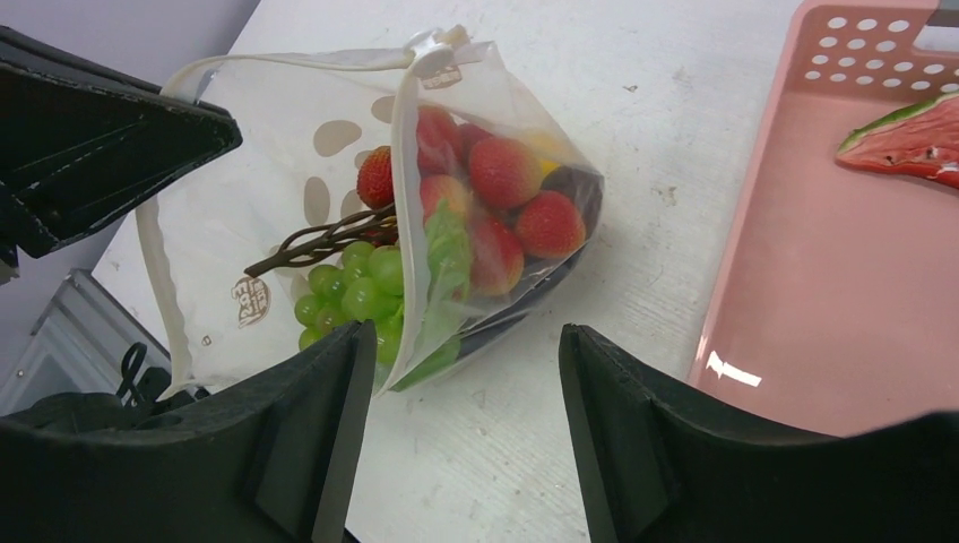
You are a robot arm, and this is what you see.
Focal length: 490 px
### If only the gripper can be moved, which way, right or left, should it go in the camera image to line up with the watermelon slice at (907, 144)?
Right.

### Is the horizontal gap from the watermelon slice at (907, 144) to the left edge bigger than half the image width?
Yes.

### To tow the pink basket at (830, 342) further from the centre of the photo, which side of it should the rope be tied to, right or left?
Right.

